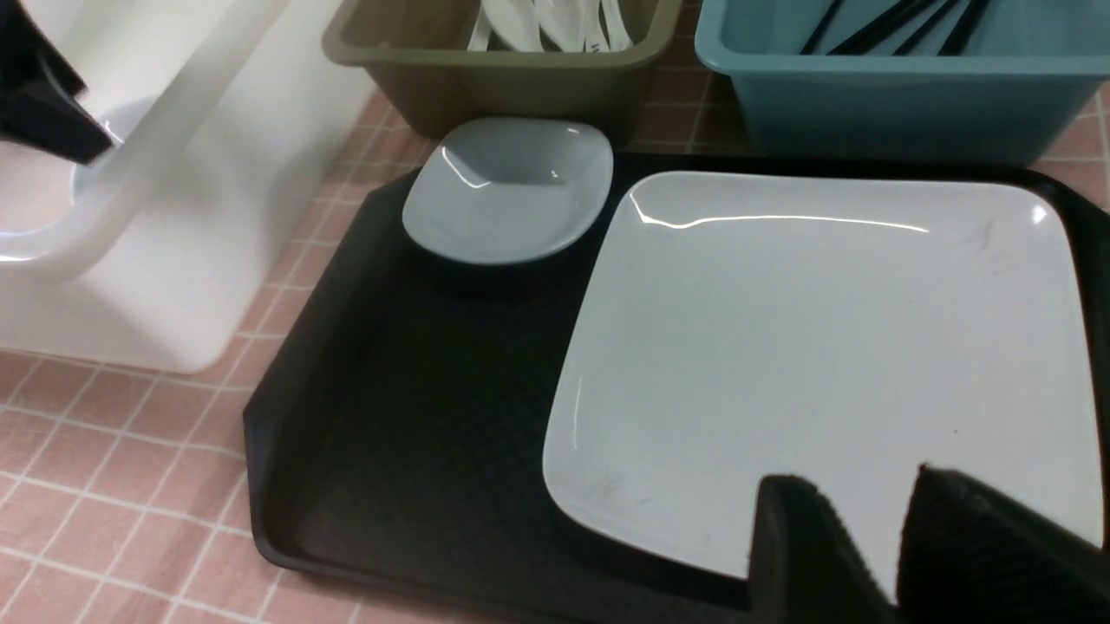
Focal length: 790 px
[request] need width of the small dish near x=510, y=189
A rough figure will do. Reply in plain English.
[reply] I'd put it at 13 centimetres.
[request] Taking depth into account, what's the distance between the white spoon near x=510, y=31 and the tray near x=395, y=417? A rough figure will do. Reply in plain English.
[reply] They're about 33 centimetres apart.
